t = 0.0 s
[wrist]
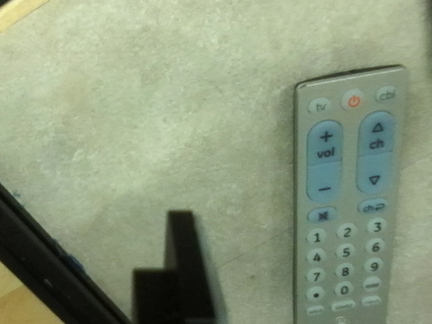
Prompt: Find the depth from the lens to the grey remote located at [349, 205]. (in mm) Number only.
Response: 349

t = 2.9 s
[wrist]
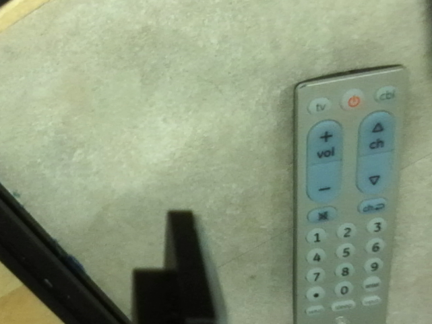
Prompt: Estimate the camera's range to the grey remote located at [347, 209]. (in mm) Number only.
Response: 350

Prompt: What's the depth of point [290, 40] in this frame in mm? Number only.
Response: 322

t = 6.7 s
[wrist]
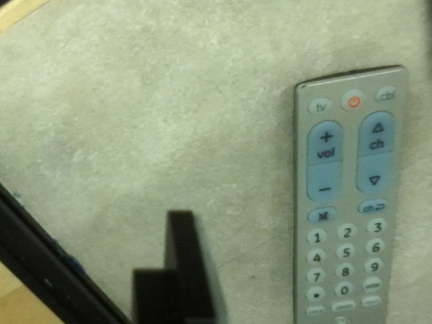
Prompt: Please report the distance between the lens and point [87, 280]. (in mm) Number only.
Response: 367

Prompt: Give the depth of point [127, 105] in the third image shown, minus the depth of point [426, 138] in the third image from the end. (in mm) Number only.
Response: -49

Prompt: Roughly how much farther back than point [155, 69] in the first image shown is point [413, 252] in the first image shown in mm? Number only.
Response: 97

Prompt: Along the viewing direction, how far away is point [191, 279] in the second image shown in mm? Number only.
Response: 121

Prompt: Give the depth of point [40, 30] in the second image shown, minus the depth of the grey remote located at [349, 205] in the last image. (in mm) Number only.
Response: -57

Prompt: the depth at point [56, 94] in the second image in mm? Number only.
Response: 309

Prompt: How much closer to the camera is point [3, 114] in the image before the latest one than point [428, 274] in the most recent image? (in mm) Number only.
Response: 114

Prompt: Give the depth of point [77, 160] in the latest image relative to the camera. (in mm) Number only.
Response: 329

